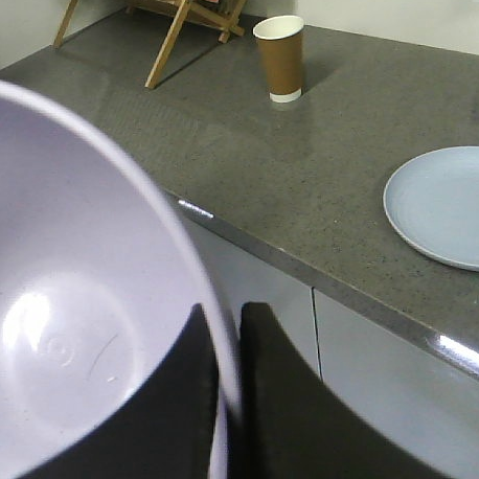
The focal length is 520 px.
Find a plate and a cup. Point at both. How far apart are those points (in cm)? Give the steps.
Plate: pixel (478, 207), depth ≈ 66.0 cm
Cup: pixel (278, 35), depth ≈ 92.7 cm
Difference in the image plane ≈ 38.3 cm
Depth difference = 92.7 − 66.0 = 26.7 cm
Distance = √(difference in the image plane² + depth difference²) = √(38.3² + 26.7²) = 46.7 cm
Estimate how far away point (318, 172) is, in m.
0.784
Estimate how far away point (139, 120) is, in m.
0.998
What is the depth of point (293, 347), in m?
0.095
